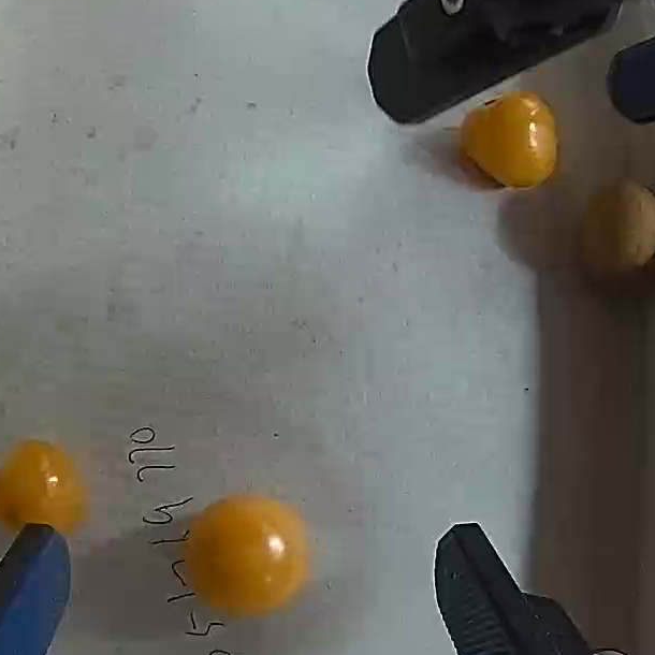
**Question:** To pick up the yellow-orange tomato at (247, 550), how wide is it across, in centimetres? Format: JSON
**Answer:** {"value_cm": 2.3}

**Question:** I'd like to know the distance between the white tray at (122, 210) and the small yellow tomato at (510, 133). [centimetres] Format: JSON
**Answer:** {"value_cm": 9.6}

